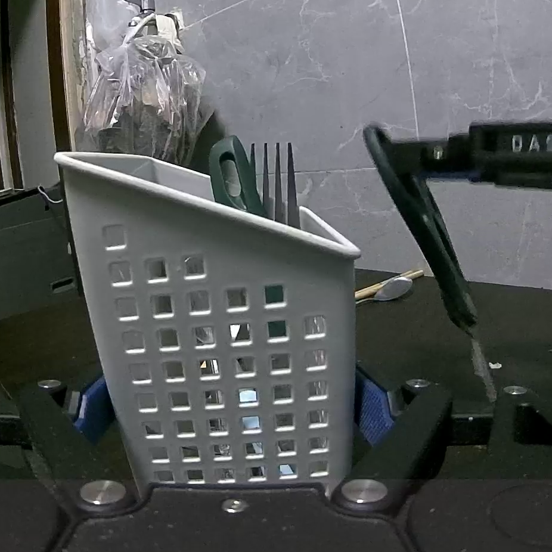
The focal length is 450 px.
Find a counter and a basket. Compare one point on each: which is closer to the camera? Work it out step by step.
Counter: pixel (528, 322), depth ≈ 36.3 cm
Basket: pixel (224, 322), depth ≈ 10.9 cm
Comparison: 10.9 < 36.3
Closer to the camera: basket
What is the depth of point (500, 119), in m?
0.43
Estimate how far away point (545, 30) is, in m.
0.36
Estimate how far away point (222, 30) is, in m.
0.71
